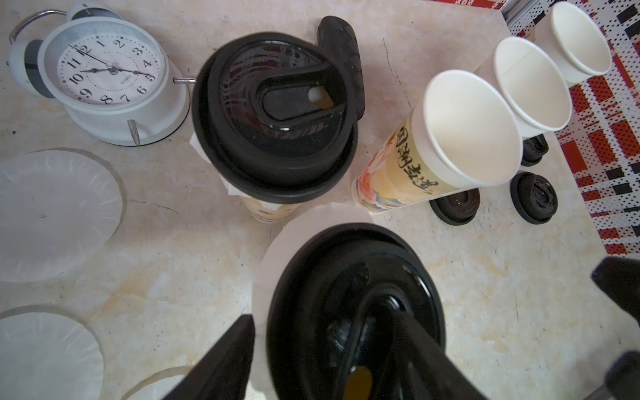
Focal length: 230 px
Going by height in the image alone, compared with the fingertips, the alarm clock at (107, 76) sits higher.
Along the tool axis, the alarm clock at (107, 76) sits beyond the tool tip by 19.0 cm.
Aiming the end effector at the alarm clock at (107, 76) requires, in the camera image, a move up.
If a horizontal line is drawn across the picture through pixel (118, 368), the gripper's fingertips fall above it.
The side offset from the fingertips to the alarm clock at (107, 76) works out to 21.7 cm to the left.
